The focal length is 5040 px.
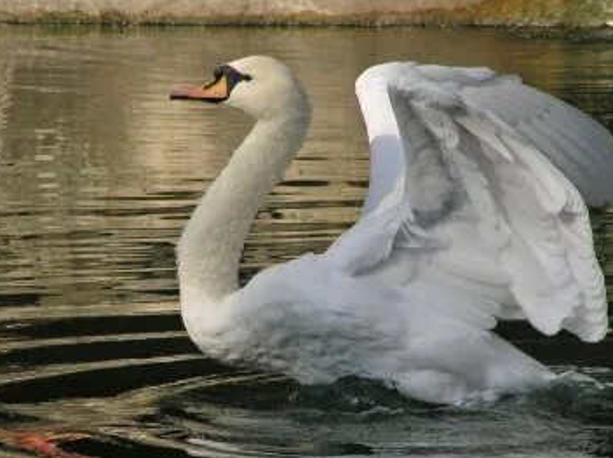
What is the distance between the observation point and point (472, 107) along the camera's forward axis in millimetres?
12116

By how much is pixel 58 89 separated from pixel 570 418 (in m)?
19.3

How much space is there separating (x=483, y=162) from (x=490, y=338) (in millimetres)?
972

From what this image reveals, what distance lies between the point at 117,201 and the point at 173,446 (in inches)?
382

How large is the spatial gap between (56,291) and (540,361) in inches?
75.4

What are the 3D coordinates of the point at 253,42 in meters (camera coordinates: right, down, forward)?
(-0.41, -1.43, 38.85)

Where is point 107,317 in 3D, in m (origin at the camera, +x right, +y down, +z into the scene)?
(-0.61, 0.27, 15.55)

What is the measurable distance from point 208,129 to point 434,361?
47.4 ft

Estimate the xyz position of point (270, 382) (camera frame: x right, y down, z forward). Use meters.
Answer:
(-0.10, 0.43, 14.22)

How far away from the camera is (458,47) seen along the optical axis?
37061 mm

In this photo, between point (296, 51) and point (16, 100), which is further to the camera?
point (296, 51)

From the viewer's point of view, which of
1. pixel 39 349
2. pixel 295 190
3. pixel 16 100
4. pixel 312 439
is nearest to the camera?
pixel 312 439

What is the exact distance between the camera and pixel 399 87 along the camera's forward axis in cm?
1201

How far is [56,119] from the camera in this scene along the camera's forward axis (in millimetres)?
28676

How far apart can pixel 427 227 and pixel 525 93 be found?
48 cm

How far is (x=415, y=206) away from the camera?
13210 mm

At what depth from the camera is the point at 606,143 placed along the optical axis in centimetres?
1337

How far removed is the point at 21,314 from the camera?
51.2 feet

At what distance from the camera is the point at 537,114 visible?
13217 mm

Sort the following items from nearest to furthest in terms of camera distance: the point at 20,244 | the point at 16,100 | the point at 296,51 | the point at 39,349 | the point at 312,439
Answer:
the point at 312,439 < the point at 39,349 < the point at 20,244 < the point at 16,100 < the point at 296,51

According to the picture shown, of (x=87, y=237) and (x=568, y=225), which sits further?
(x=87, y=237)

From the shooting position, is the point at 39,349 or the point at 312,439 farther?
the point at 39,349

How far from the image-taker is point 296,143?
13.6 meters
